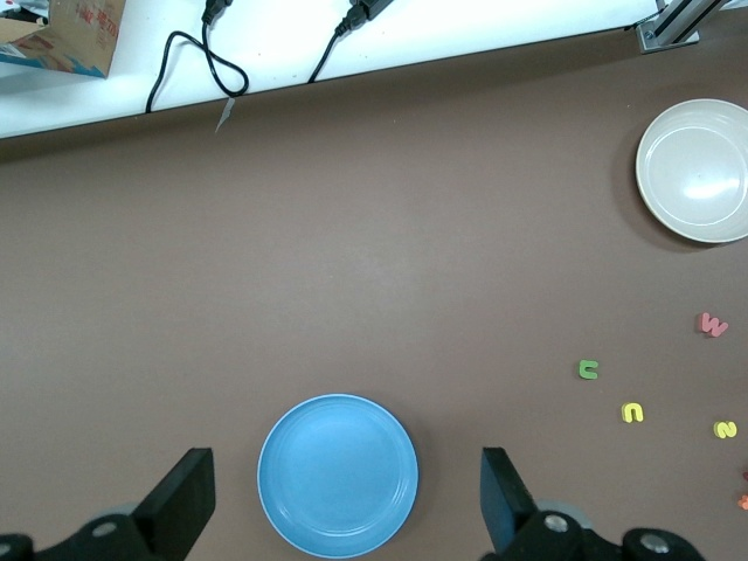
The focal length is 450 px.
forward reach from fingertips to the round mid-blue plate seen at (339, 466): 392 mm.
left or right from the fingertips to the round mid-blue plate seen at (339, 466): Left.
